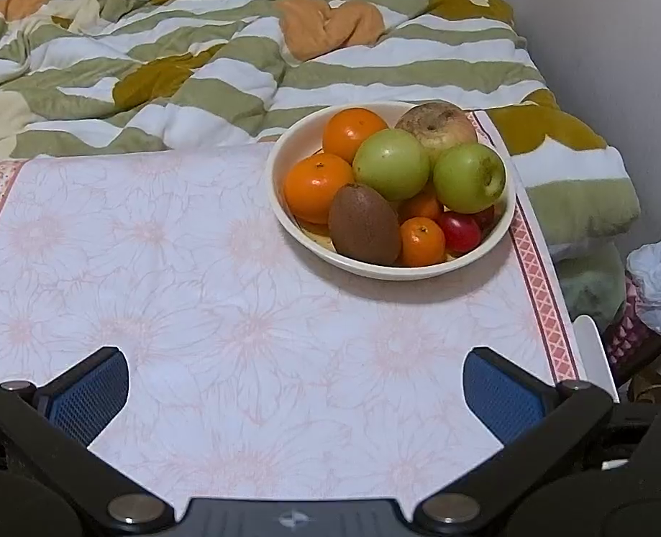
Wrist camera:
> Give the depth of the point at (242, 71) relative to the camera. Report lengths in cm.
The camera is 81.3 cm from the point at (242, 71).
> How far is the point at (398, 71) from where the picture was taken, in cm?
Approximately 88.9 cm.
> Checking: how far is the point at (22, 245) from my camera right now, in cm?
Approximately 40.0 cm.
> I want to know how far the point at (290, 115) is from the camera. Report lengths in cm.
82.1 cm.
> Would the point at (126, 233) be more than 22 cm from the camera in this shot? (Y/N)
Y
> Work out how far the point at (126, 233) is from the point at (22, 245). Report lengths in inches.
Roughly 3.7 in.
